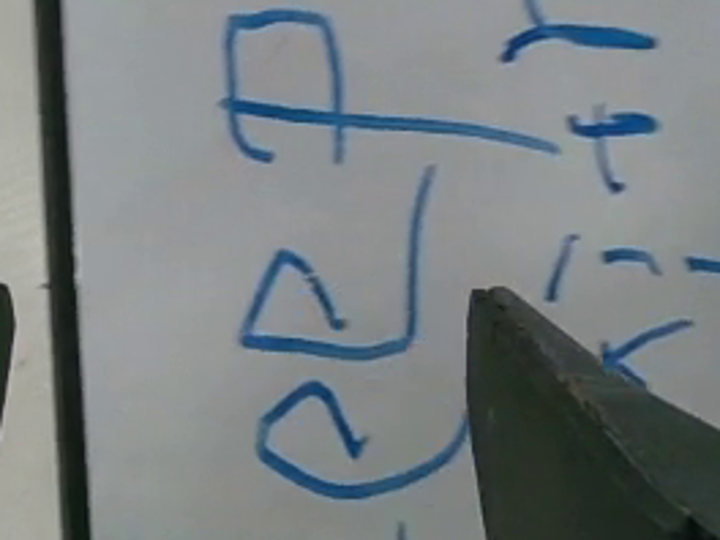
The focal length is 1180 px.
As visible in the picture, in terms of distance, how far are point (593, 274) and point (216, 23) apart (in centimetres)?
12.5

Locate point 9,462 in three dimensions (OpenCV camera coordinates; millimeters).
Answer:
(-130, 71, 434)

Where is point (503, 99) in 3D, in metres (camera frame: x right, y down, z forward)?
(0.037, -0.045, 0.308)

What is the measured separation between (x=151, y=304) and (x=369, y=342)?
0.186 feet

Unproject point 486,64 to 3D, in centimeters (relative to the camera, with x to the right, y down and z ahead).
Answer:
(3.2, -5.3, 30.5)

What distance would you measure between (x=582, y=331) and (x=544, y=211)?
0.03m

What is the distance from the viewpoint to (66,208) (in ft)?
0.81

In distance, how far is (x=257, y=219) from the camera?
0.885 ft

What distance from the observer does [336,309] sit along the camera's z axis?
0.28m

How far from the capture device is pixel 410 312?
292mm

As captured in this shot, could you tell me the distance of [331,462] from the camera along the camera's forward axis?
11.00 inches

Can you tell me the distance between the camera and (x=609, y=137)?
328mm

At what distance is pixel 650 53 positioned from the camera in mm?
336

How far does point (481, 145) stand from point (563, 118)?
0.03 metres

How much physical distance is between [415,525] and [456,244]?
6.9cm

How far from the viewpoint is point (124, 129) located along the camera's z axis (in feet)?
0.83

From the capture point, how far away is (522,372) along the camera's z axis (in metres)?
0.12
